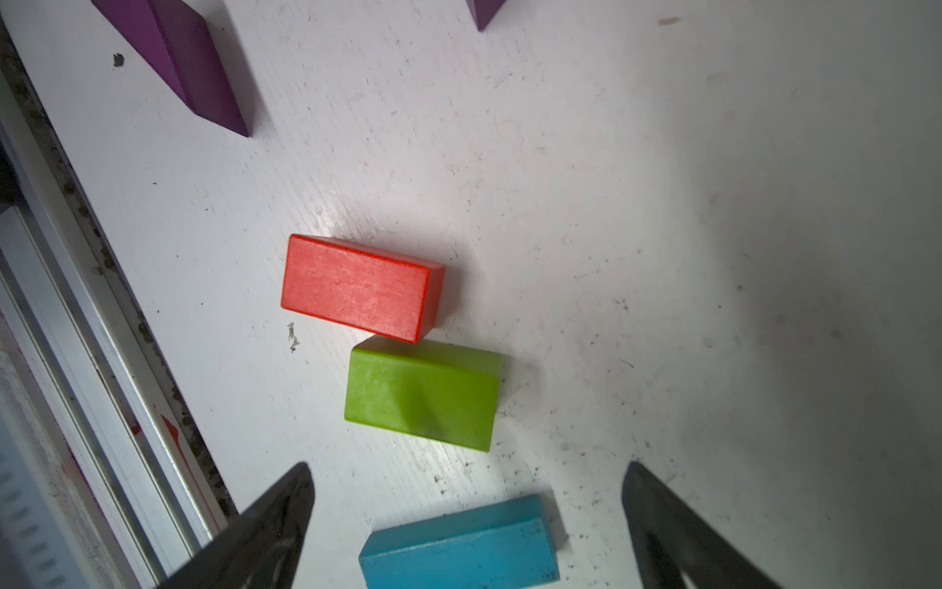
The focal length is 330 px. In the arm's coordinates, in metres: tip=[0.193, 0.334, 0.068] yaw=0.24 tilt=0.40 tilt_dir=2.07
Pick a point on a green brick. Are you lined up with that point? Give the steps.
Green brick: pixel (420, 389)
Where the gripper would land: (480, 423)
Offset right in the image ≈ -0.024 m
Offset up in the image ≈ 0.011 m
Image right, in the arm's axes = (cos(yaw), sin(yaw)) = (cos(0.24), sin(0.24)) = (0.971, 0.238)
Image up, in the arm's axes = (-sin(yaw), cos(yaw)) = (-0.238, 0.971)
Move = offset right × image right + offset up × image up = -0.024 × (0.971, 0.238) + 0.011 × (-0.238, 0.971) = (-0.026, 0.005) m
New position = tip + move = (0.193, 0.334) + (-0.026, 0.005) = (0.167, 0.339) m
Distance to move = √((-0.026)² + 0.005²) = 0.026 m
Lined up (within 0.02 m)? 0.026 ≥ 0.02, so no
